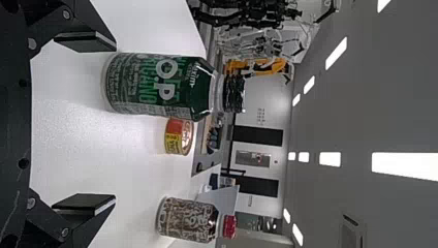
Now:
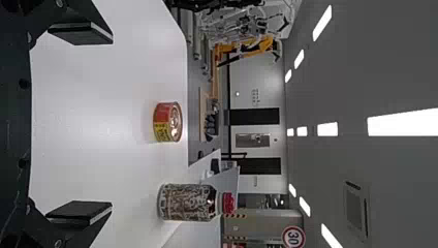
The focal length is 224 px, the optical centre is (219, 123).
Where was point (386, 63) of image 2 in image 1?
[397, 101]
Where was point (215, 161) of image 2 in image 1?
[214, 176]
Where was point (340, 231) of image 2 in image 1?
out of view
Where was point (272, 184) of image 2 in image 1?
[266, 206]
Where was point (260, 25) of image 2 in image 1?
[276, 47]
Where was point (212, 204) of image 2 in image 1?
[213, 225]
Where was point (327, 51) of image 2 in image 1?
[339, 81]
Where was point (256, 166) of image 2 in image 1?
[253, 186]
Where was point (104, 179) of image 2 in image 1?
[111, 187]
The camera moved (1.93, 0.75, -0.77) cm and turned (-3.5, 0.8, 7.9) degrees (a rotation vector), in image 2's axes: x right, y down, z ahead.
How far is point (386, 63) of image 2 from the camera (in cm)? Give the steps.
Same point in image 1: (397, 101)
Lens distortion: small
With the camera's turn undone = (397, 101) rotated by (3.5, -0.8, -7.9) degrees = (388, 63)
Shift in x = 388 - 386 = 2 px, too small to triangulate
Estimated depth ≈ 288.6 cm
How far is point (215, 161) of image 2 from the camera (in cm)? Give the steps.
Same point in image 1: (214, 176)
Lens distortion: small
With the camera's turn undone = (214, 176) rotated by (3.5, -0.8, -7.9) degrees = (217, 162)
Shift in x = 217 - 215 = 2 px, too small to triangulate
Estimated depth ≈ 169.4 cm
